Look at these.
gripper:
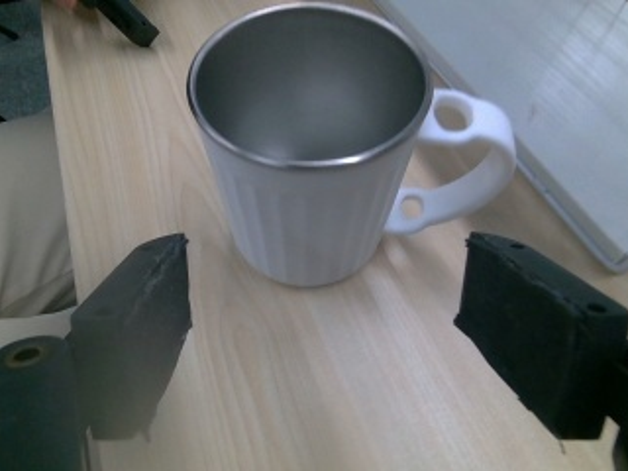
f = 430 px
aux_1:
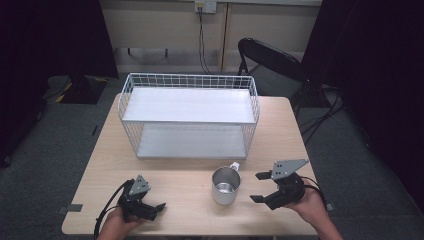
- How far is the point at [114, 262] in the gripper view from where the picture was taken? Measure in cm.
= 22.1
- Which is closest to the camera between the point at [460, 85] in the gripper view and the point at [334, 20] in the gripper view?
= point at [334, 20] in the gripper view
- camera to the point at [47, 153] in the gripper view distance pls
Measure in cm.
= 37.0
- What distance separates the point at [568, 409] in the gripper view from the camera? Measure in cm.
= 7.4
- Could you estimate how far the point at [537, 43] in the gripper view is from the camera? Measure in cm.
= 29.3
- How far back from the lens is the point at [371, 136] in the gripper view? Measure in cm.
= 18.9
